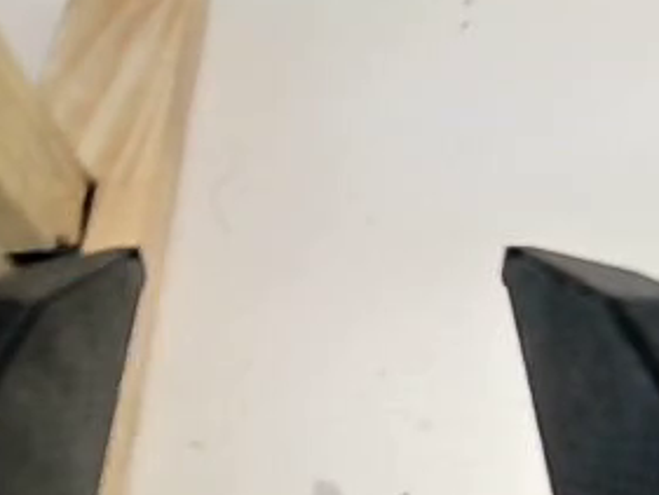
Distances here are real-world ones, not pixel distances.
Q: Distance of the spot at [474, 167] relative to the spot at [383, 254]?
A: 1.6 in.
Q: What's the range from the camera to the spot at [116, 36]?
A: 7.2 in.
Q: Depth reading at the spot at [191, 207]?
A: 7.1 in.
